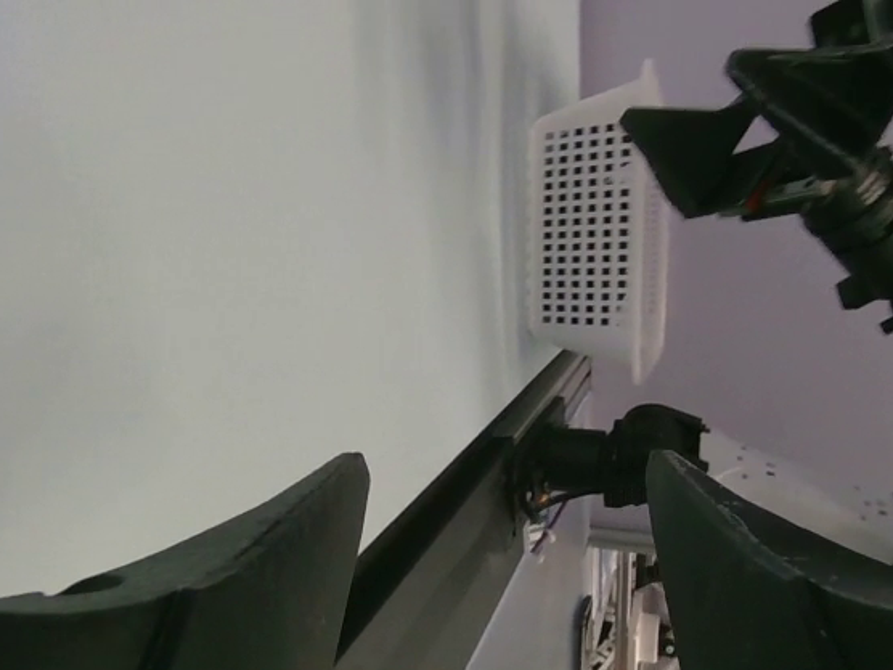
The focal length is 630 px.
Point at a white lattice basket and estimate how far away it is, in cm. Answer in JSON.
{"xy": [598, 212], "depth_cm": 52.6}
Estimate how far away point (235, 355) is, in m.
0.212
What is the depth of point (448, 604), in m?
0.419
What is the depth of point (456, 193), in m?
0.399
